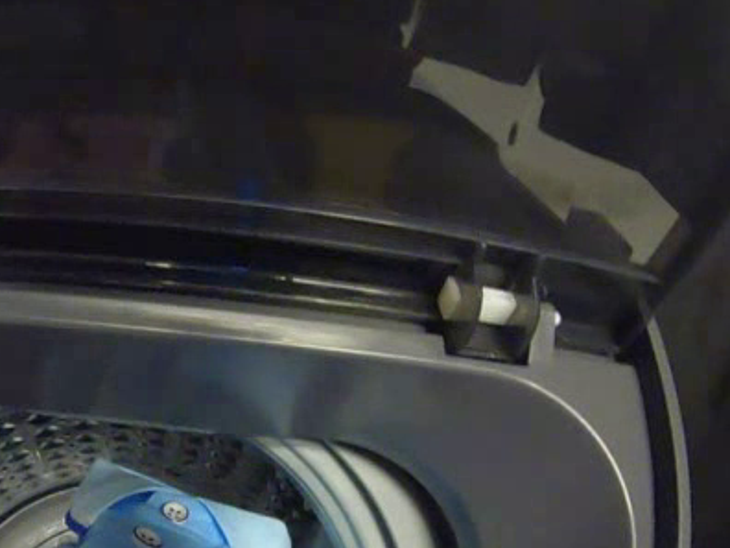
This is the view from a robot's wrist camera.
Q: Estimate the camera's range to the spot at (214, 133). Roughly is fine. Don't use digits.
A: One hundred sixty millimetres
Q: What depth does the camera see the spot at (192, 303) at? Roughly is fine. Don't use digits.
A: One hundred seventy-eight millimetres
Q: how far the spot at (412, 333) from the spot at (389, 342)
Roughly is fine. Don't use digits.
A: Eleven millimetres
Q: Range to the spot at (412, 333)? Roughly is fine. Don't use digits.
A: One hundred ninety-nine millimetres
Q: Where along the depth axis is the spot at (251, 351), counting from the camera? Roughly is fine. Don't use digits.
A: One hundred seventy-eight millimetres
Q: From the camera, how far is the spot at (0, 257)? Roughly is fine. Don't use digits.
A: One hundred seventy-one millimetres
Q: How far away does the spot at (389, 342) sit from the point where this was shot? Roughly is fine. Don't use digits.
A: One hundred ninety-two millimetres
